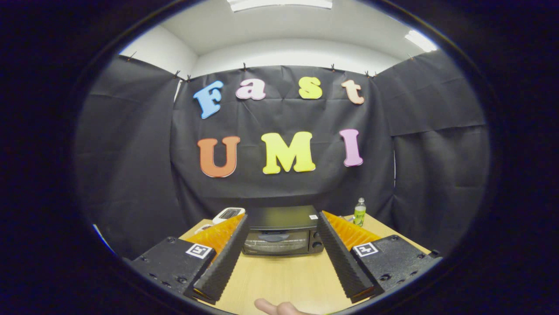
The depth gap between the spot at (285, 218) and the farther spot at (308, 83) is 55.4 cm.
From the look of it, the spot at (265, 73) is 104.9 cm from the camera.
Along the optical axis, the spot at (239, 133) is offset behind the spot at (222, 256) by 89.4 cm.
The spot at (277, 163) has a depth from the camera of 95.7 cm.
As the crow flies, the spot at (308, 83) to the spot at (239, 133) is 77.7 cm.
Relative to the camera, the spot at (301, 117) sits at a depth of 102.5 cm.
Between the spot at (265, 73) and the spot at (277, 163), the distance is 95.3 cm.
